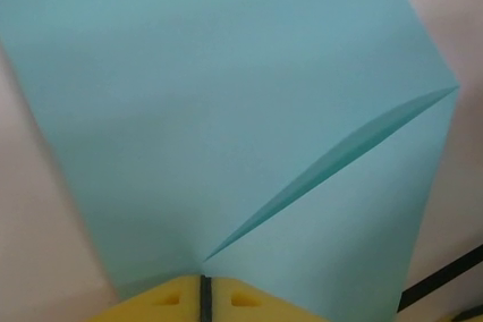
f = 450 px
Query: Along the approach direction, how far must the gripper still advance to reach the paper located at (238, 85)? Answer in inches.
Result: 1.2 inches.
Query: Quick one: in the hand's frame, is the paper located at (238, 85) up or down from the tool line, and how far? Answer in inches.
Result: 1.4 inches up.
